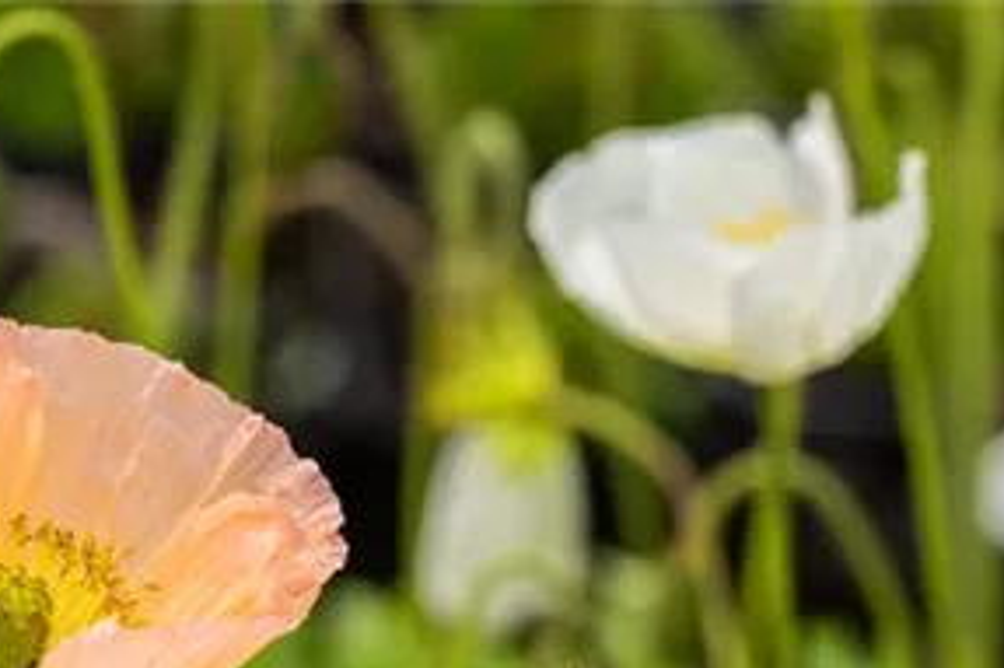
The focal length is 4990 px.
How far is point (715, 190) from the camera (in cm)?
81.1
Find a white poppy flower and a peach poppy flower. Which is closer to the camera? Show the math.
White poppy flower: at (732, 243), depth ≈ 77.2 cm
Peach poppy flower: at (5, 536), depth ≈ 59.1 cm
Depths: 59.1 < 77.2
Closer: peach poppy flower
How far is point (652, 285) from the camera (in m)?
0.75
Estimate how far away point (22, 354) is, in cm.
58.3
